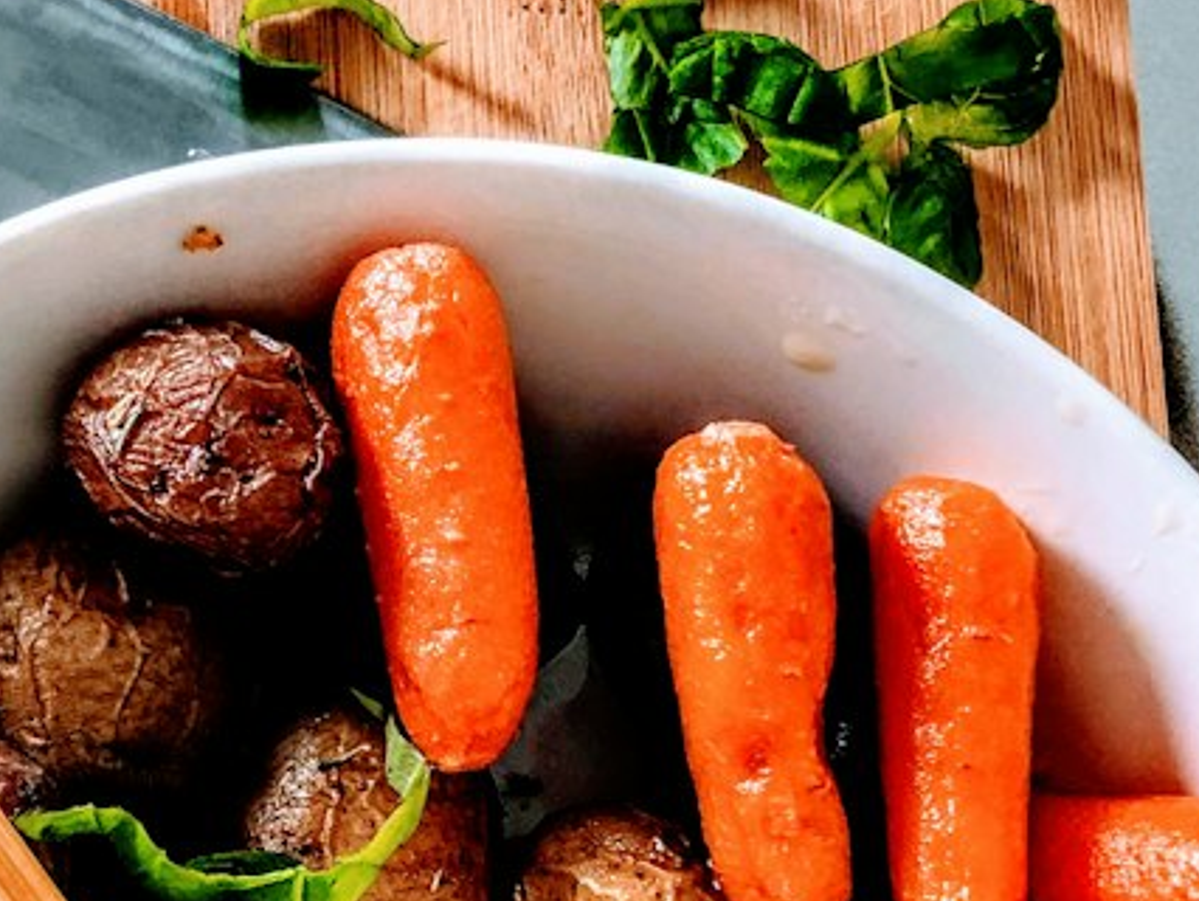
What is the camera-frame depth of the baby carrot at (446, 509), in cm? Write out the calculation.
Opposite edges: (393, 244), (490, 766)
Actual span parallel to the image plane ≈ 5.5 cm
Span in pixels = √((490 − 393)² + (766 − 244)²) = 531 px
Focal length ≈ 3510 px
Distance = focal length × actual span / span in pixels = 3510 × 5.5 / 531 = 36.4 cm
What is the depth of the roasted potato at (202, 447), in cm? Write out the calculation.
Opposite edges: (61, 447), (345, 447)
Actual span parallel to the image plane ≈ 2.9 cm
Span in pixels = 345 − 61 = 284 px
Distance = focal length × actual span / span in pixels = 3510 × 2.9 / 284 = 35.8 cm
